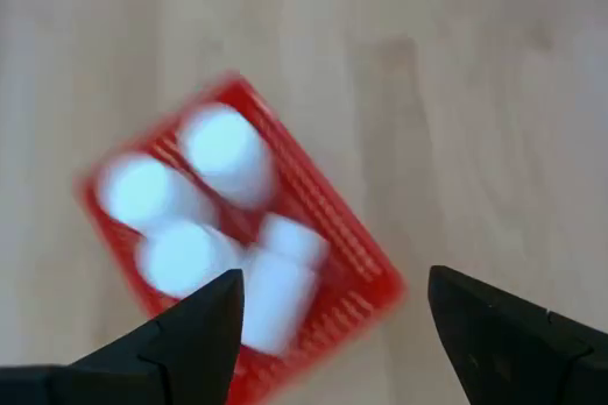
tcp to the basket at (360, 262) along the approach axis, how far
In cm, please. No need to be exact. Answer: 9
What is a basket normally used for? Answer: It is used for holding, storing or carrying things.
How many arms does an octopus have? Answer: An octopus has eight arms.
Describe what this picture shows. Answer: A blurry view past two black gripper fingers shows a red plastic basket holding several white bottle-like containers on a light wooden surface.
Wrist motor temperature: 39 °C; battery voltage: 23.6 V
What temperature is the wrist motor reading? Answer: 39 °C
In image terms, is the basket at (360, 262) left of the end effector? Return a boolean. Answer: false
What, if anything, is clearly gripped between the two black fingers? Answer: Nothing
